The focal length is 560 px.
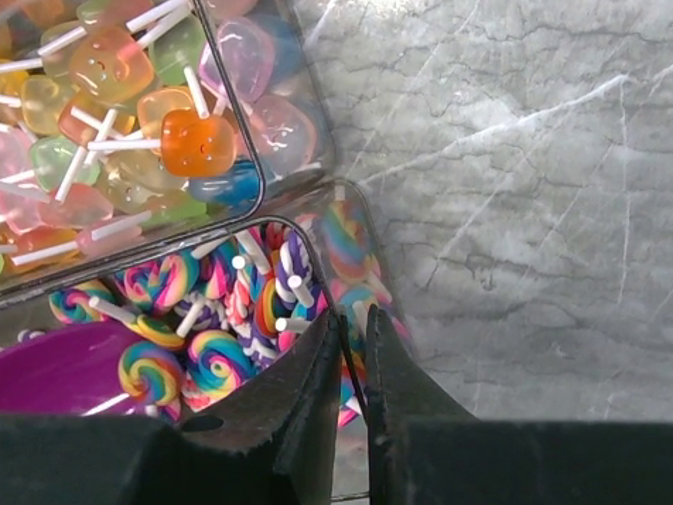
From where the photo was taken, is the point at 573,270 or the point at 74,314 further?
the point at 74,314

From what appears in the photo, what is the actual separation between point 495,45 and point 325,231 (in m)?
0.075

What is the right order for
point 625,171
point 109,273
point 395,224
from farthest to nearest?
point 109,273, point 395,224, point 625,171

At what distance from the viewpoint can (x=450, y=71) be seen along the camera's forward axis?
0.165m

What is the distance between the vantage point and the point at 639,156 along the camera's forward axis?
15.6 cm

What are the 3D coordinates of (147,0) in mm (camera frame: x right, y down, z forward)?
(-63, -84, 190)

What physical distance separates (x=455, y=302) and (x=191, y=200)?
97mm

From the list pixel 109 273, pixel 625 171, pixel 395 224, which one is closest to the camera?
pixel 625 171

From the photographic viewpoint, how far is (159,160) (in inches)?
7.79

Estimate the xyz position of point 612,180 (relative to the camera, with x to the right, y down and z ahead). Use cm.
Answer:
(8.2, -2.2, 16.0)

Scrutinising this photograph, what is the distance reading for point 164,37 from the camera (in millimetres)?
189

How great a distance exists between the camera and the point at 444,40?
16.3cm

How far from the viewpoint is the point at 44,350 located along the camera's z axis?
210 mm

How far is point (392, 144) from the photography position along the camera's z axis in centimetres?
17.7

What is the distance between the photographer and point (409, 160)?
176mm

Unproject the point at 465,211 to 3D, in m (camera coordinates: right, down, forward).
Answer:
(0.041, -0.013, 0.176)

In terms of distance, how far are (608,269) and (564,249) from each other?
0.048 feet

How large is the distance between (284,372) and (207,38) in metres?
0.120

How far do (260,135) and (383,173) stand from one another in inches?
1.61

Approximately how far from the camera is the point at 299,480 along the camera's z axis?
0.064 metres

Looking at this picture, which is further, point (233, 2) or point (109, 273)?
point (109, 273)

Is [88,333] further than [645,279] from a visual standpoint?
Yes

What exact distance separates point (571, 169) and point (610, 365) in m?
0.066
